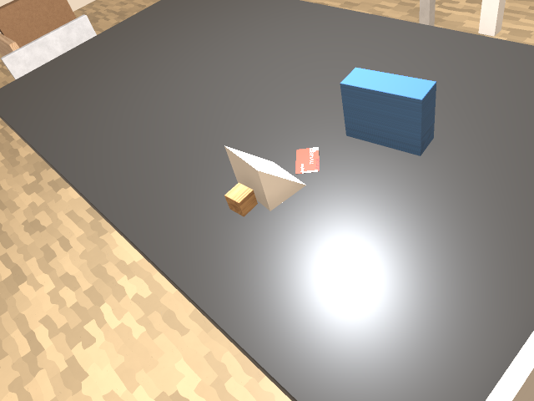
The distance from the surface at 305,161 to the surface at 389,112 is 0.22 metres.
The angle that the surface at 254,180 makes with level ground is 90°.
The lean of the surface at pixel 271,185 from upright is 0°.
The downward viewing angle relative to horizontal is 44°.
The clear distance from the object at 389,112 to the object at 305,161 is 0.07 metres.
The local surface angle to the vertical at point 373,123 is 0°.
